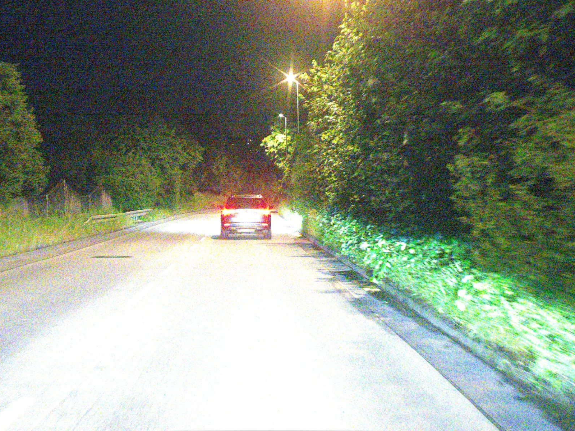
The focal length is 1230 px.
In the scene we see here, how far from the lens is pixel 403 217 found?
15948mm

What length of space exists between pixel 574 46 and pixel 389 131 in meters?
8.15

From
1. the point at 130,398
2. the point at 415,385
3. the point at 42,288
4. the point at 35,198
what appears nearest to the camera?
the point at 130,398

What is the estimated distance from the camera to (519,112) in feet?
38.0

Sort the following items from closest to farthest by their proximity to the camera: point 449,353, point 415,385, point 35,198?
point 415,385 → point 449,353 → point 35,198

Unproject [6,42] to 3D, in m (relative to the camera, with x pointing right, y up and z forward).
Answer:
(-7.41, 4.52, 32.28)

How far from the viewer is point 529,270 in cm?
899

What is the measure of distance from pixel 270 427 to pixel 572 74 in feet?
14.0

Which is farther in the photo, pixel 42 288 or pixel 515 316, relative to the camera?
pixel 42 288

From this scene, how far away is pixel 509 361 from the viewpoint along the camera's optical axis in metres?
10.8

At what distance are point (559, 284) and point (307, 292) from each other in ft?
38.7

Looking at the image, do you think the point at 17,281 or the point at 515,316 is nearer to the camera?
the point at 515,316

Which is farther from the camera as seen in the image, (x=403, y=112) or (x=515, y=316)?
(x=403, y=112)

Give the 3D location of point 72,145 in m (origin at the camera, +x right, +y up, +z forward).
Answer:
(-12.88, 4.16, 73.41)

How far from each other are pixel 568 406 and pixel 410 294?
30.5ft

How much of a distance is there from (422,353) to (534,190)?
256cm

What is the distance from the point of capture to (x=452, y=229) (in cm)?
1465

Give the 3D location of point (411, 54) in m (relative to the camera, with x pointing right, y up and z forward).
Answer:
(1.64, 2.13, 16.40)

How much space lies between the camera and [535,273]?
27.3 feet

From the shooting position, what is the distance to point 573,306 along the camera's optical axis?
744 cm

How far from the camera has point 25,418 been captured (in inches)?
340

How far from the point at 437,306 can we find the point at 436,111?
2487 millimetres

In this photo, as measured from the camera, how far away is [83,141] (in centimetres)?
7393
